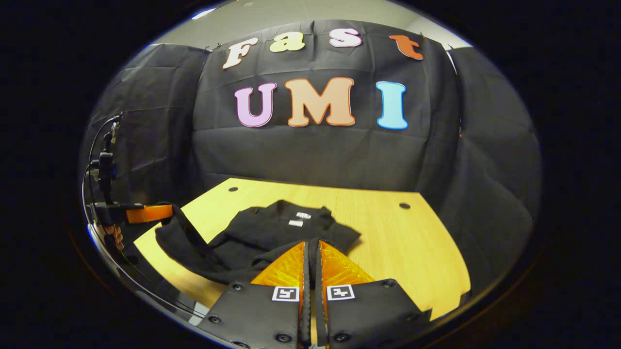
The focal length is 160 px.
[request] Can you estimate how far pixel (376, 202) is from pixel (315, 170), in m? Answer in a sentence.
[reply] Measured point to point, pixel (315, 170) and pixel (376, 202) are 0.381m apart.
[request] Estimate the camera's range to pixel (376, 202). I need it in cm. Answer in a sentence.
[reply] The camera sees pixel (376, 202) at a depth of 62.6cm.
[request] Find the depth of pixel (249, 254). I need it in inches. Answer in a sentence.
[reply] The camera sees pixel (249, 254) at a depth of 13.9in.
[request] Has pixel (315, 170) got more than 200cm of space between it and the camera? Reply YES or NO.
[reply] NO
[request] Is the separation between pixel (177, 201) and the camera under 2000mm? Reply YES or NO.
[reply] YES
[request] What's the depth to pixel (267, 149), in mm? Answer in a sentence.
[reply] The estimated depth of pixel (267, 149) from the camera is 851mm.
